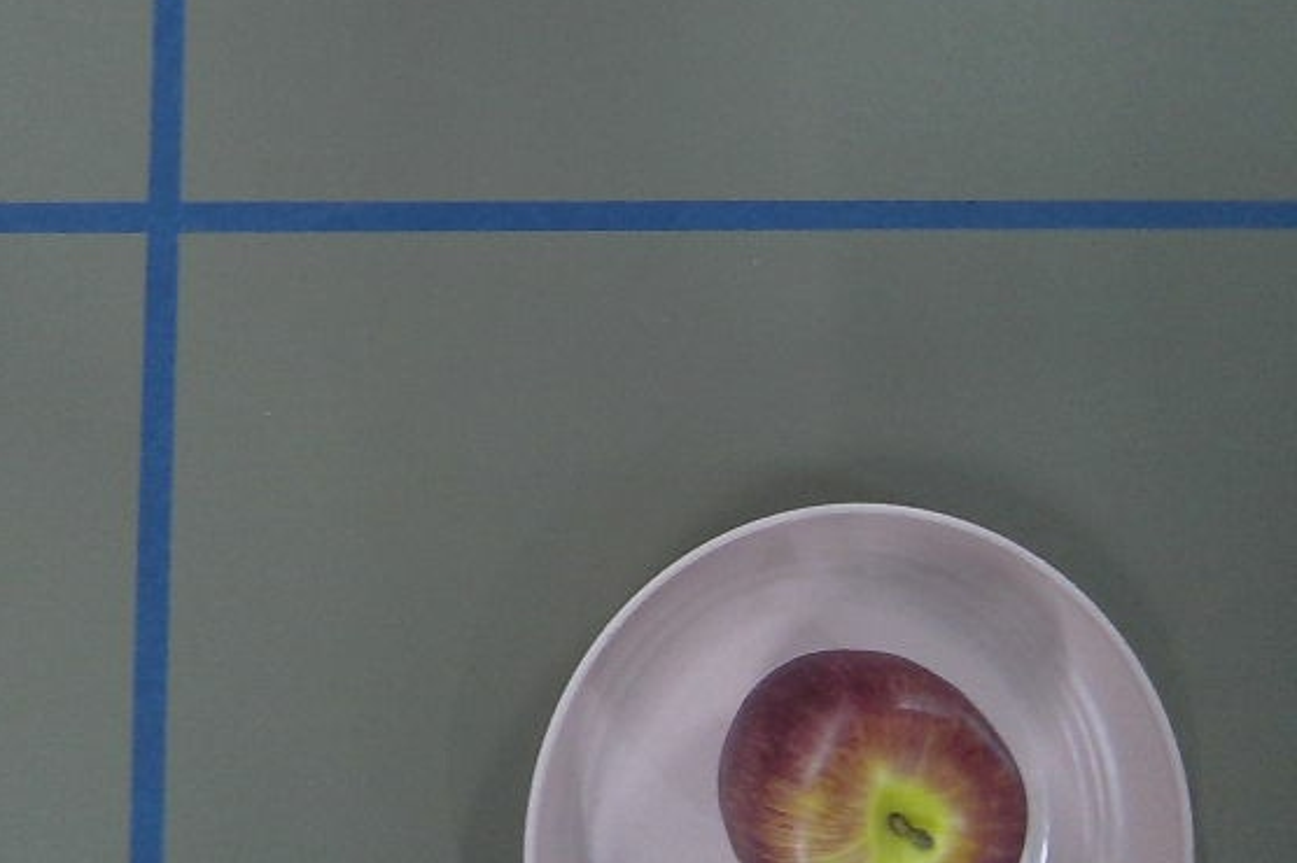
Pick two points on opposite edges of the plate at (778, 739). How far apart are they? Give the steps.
Actual size ≈ 19.5 cm
Opposite edges: (544, 739), (1172, 739)
Apparent size = 1172 - 544 = 628 px
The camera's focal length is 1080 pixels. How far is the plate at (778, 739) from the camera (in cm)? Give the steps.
Depth = focal length * actual size / apparent size = 1080 * 19.5 / 628 = 33.5 cm
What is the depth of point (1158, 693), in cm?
36.1
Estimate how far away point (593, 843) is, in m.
0.340
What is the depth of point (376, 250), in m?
0.360
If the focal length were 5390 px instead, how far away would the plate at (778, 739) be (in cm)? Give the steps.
Depth = focal length * actual size / apparent size = 5390 * 19.5 / 628 = 167.4 cm
